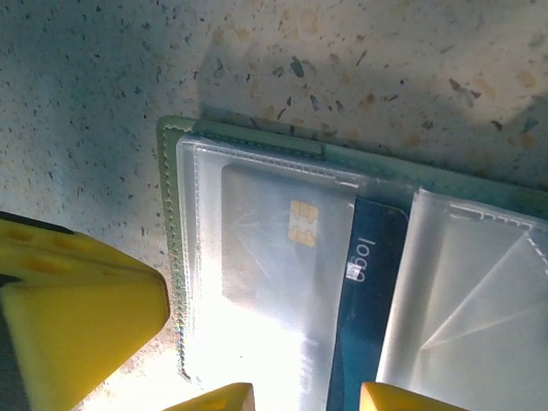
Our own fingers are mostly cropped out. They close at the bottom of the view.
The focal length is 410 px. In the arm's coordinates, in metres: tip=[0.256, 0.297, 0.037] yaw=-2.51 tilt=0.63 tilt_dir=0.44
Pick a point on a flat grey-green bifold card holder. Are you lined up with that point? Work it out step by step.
Flat grey-green bifold card holder: at (170, 206)
Going straight down, the gripper lands at: (349, 361)
Gap right in the image ~ -0.076 m
Gap up in the image ~ 0.032 m
Image right, in the arm's axes = (cos(yaw), sin(yaw)) = (cos(-2.51), sin(-2.51)) = (-0.807, -0.590)
Image up, in the arm's axes = (-sin(yaw), cos(yaw)) = (0.590, -0.807)
Move = gap right * image right + gap up * image up = -0.076 * (-0.807, -0.590) + 0.032 * (0.590, -0.807) = (0.080, 0.019) m
Goal = tip + move = (0.256, 0.297) + (0.080, 0.019) = (0.336, 0.316) m
Length of the move = sqrt(0.080**2 + 0.019**2) = 0.082 m
Lined up (within 0.02 m)? 0.082 >= 0.02, so no
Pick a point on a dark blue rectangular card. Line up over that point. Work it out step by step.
Dark blue rectangular card: at (374, 300)
Going straight down, the gripper lands at: (349, 361)
Gap right in the image ~ 0.006 m
Gap up in the image ~ 0.020 m
Image right, in the arm's axes = (cos(yaw), sin(yaw)) = (cos(-2.51), sin(-2.51)) = (-0.807, -0.590)
Image up, in the arm's axes = (-sin(yaw), cos(yaw)) = (0.590, -0.807)
Move = gap right * image right + gap up * image up = 0.006 * (-0.807, -0.590) + 0.020 * (0.590, -0.807) = (0.007, -0.020) m
Goal = tip + move = (0.256, 0.297) + (0.007, -0.020) = (0.263, 0.277) m
Length of the move = sqrt(0.007**2 + (-0.020)**2) = 0.021 m
Lined up before moving (within 0.02 m)? 0.021 >= 0.02, so no
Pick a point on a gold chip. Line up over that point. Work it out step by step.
Gold chip: at (303, 223)
Going straight down, the gripper lands at: (349, 361)
Gap right in the image ~ -0.014 m
Gap up in the image ~ 0.036 m
Image right, in the arm's axes = (cos(yaw), sin(yaw)) = (cos(-2.51), sin(-2.51)) = (-0.807, -0.590)
Image up, in the arm's axes = (-sin(yaw), cos(yaw)) = (0.590, -0.807)
Move = gap right * image right + gap up * image up = -0.014 * (-0.807, -0.590) + 0.036 * (0.590, -0.807) = (0.033, -0.021) m
Goal = tip + move = (0.256, 0.297) + (0.033, -0.021) = (0.289, 0.276) m
Length of the move = sqrt(0.033**2 + (-0.021)**2) = 0.039 m
Lined up before moving (within 0.02 m)? 0.039 >= 0.02, so no
